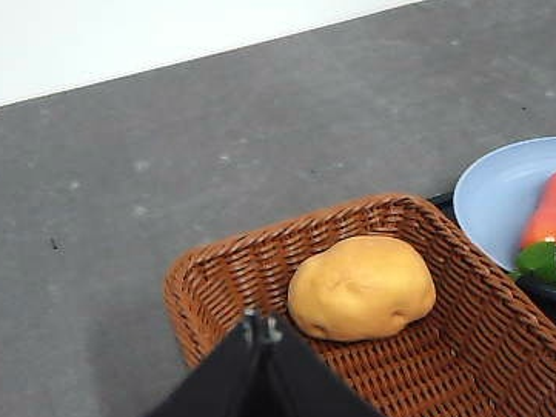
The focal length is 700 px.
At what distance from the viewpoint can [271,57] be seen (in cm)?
82.0

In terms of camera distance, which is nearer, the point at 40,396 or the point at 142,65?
the point at 40,396

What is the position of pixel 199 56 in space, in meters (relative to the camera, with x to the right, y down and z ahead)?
(-0.095, -0.184, 0.838)

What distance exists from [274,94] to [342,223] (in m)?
0.299

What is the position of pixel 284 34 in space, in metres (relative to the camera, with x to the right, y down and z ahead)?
(0.008, -0.216, 0.863)

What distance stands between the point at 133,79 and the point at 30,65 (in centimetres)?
11.3

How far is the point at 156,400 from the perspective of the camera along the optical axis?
0.449 meters

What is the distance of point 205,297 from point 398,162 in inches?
10.08

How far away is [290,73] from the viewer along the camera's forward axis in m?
0.787

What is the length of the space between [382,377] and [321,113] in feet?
1.128

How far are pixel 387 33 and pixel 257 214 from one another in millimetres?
367

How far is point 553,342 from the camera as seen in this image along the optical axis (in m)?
0.384

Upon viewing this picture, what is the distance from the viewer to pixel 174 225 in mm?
588

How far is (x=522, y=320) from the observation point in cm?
40.1

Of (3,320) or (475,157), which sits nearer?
(3,320)

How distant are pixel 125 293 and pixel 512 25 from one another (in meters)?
0.568

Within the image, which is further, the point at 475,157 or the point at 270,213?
the point at 475,157

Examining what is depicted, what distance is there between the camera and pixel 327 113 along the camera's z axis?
0.711m

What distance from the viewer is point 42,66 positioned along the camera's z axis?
0.772 m

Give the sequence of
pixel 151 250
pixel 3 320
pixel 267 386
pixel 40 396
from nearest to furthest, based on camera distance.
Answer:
pixel 267 386, pixel 40 396, pixel 3 320, pixel 151 250

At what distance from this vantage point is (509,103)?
0.696m

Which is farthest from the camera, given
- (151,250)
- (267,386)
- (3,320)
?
(151,250)

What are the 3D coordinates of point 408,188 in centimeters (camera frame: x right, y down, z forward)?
(11.3, -1.7, 60.4)
